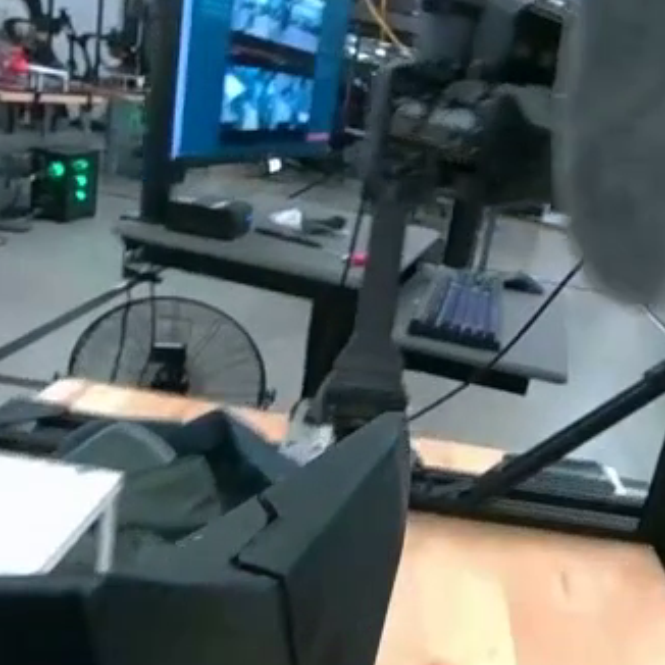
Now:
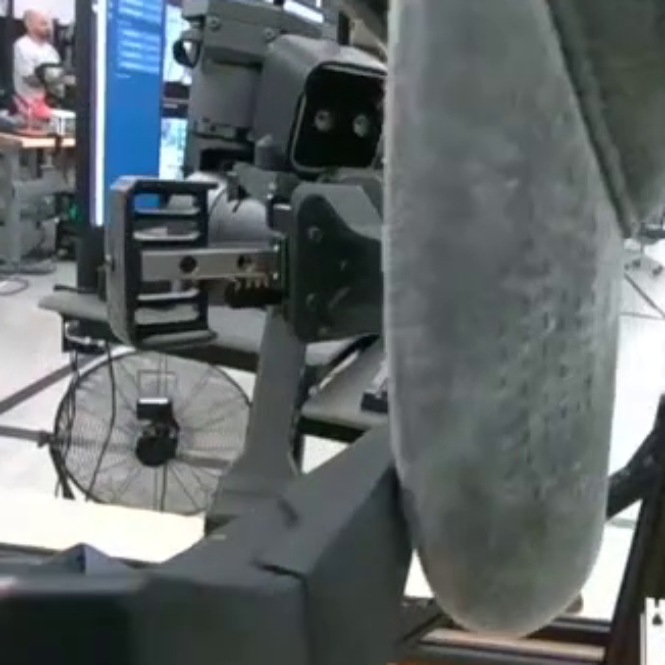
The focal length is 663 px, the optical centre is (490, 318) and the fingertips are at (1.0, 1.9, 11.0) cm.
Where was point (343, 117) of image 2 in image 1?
[534, 51]
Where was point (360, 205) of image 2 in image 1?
[539, 104]
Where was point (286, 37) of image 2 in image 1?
out of view
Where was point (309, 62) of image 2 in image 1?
[515, 6]
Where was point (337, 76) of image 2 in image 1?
[533, 17]
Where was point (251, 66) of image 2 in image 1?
[471, 12]
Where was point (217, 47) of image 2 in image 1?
out of view
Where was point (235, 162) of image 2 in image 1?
[450, 82]
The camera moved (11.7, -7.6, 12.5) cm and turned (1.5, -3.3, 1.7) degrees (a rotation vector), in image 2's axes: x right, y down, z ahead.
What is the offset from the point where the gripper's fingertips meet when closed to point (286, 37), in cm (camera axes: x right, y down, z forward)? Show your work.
Same point in image 1: out of view, so can't triangulate
Depth ~ 28.6 cm
Right of the camera = (x - centre x) * depth / focal length = (286 - 490) * 28.6 / 663 = -8.8 cm
Down from the camera = (y - centre y) * depth / focal length = (37 - 318) * 28.6 / 663 = -12.1 cm
Offset = (right, down, depth) - fingertips = (-8.8, -12.1, 28.6) - (1.0, 1.9, 11.0) = (-9.8, -14.0, 17.6) cm
Between the fingers? no
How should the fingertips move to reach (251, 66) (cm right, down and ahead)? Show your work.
Same point in image 1: (471, 12)
Lens distortion: small
With the camera's turn undone = (471, 12) rotated by (-1.5, 3.3, -1.7) degrees = (500, 33)
Disparity in x = 500 - 251 = 249 px
Pixels from centre = 500 - 490 = 10 px
Depth = (focal length * move right - pixels from centre * move ahead) / disparity = (663 * 11.7 - 10 * 12.5) / 249 = (7757.1 - 125) / 249 = 7632.1 / 249 = 30.7 cm
Right of the camera ~ -11.2 cm
Down from the camera ~ -11.8 cm
Offset = (right, down, depth) - fingertips = (-11.2, -11.8, 30.7) - (1.0, 1.9, 11.0) = (-12.2, -13.7, 19.7) cm
Between the fingers? no
